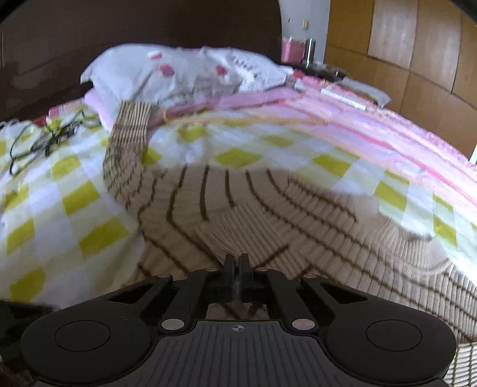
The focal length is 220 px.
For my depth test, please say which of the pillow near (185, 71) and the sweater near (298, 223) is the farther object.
The pillow

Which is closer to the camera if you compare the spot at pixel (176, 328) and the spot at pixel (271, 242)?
The spot at pixel (176, 328)

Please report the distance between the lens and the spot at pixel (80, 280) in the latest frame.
15.4 cm

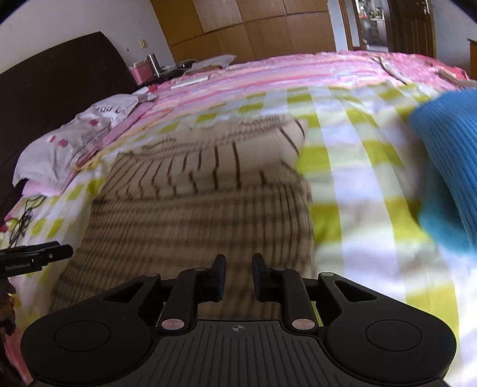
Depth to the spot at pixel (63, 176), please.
50.1 cm

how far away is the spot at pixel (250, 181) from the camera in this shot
27.0 cm

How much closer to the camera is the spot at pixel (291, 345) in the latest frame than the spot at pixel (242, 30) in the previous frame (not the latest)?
80.4 cm

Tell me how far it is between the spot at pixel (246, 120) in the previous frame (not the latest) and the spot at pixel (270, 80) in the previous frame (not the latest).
25.5 cm

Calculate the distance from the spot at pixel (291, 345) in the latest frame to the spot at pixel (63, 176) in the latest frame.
70.9 cm

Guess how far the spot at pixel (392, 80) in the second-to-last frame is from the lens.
136.8 cm

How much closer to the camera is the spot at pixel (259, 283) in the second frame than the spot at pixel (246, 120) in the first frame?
38.3 cm

